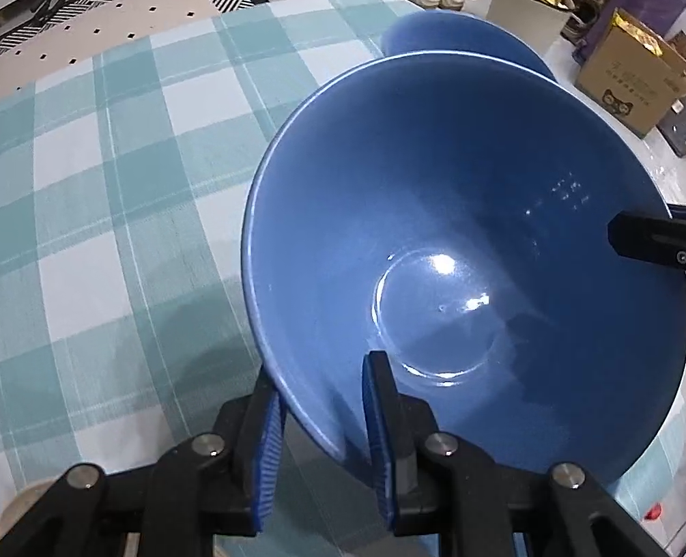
Prompt: How far is it from the point at <621, 165> over to the point at <319, 175>? Give it in centimeters.
Response: 13.0 cm.

Prompt: Tell me the distance between the camera and the point at <319, 175>. Give it in centimeters.
Response: 14.6 cm.

Prompt: Tell which is farther away: the point at <171, 426> or the point at <229, 464>.
Response: The point at <171, 426>.

Prompt: How much distance separates the camera from the point at <504, 220>? Give it in centimeters.
Response: 18.8 cm.

